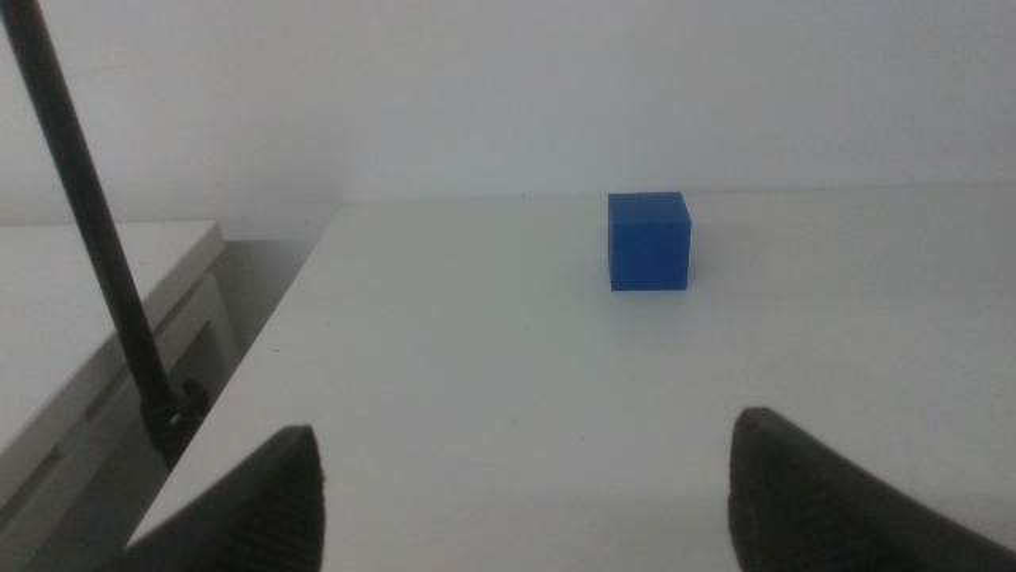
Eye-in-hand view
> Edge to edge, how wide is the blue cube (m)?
0.051 meters
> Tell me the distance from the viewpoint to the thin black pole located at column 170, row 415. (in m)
0.468 meters
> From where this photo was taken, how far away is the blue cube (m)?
0.459 meters
